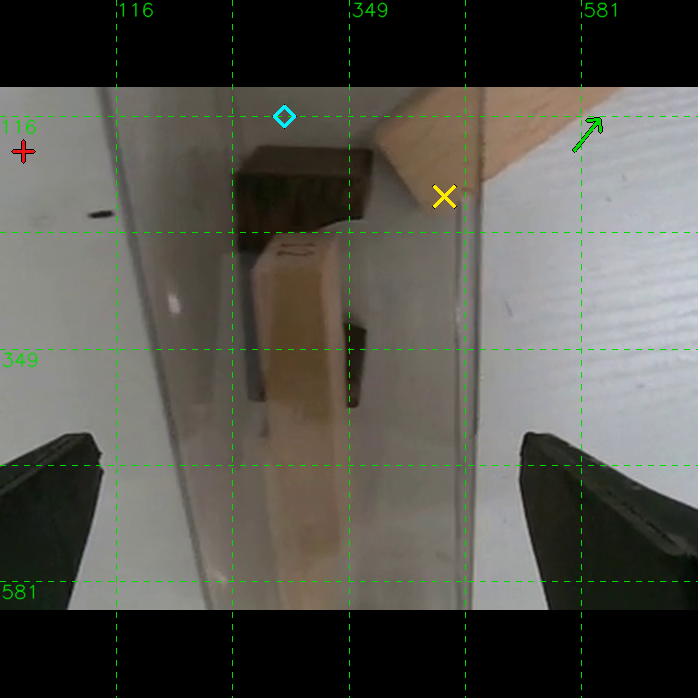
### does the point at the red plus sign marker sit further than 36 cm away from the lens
No.

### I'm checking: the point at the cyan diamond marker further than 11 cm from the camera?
Yes.

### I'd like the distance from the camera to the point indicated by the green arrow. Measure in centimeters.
Approximately 18.0 cm.

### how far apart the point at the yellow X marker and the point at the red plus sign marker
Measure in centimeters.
It comes to 11.3 cm.

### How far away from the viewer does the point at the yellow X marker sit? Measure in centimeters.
The depth is 19.1 cm.

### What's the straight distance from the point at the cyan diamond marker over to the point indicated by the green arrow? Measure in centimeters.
Somewhere around 7.7 cm.

